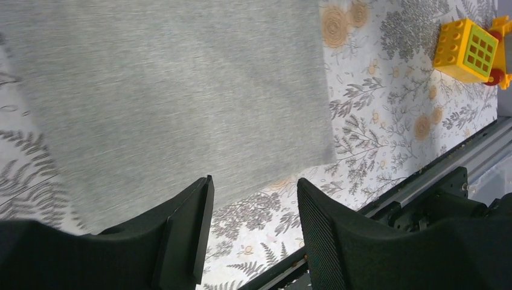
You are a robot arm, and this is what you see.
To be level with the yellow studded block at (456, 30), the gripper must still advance 10.9 inches.
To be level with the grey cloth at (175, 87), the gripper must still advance 4.0 inches.
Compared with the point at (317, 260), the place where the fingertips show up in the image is higher.
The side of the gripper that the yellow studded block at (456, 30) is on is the right.
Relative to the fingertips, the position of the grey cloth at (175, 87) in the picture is higher.
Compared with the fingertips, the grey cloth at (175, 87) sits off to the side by 2.7 inches to the left.
